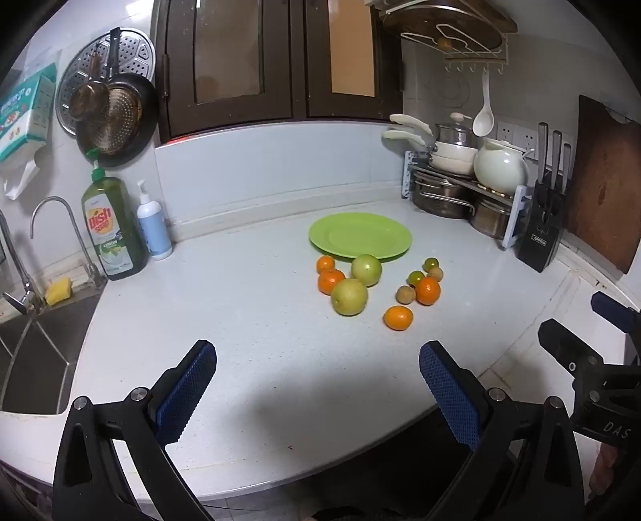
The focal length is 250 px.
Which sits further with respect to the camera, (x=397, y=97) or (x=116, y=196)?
(x=397, y=97)

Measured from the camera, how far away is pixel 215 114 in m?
0.502

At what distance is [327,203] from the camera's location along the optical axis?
2.255ft

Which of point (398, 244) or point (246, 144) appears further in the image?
point (246, 144)

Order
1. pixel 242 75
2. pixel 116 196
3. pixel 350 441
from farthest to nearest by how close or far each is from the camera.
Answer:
pixel 242 75, pixel 116 196, pixel 350 441

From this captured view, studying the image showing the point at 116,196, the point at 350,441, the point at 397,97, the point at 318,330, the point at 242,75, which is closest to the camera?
the point at 350,441

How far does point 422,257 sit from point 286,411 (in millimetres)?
386

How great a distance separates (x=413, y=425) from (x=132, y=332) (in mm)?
413

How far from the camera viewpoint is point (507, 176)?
0.419 m

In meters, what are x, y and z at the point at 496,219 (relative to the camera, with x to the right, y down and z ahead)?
(0.476, -0.141, 0.519)

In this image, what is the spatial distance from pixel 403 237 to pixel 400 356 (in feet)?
0.986

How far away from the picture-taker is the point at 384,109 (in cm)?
67.3

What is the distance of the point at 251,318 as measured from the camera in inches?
13.30

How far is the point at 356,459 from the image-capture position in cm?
19.1

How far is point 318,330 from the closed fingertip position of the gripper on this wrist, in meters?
0.193

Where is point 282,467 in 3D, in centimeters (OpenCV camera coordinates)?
(-3.2, 17.8, 17.1)

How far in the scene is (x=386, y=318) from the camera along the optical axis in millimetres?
309

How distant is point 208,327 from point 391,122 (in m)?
0.819

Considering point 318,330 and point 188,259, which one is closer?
point 318,330

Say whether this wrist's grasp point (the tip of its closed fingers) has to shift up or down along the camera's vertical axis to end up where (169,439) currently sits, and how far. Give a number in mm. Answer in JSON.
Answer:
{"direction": "down", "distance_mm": 20}

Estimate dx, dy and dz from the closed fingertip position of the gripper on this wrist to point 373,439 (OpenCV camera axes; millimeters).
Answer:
(54, 127, 62)

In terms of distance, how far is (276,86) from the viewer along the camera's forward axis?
0.522m

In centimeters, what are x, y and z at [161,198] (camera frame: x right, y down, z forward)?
(-38.4, -18.1, 49.9)

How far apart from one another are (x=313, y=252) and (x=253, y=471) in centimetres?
39.7

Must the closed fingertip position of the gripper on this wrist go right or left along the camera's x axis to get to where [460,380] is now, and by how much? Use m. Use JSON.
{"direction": "right", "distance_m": 0.051}

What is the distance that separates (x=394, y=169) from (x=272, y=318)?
65.0 centimetres

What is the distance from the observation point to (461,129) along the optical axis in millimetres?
526
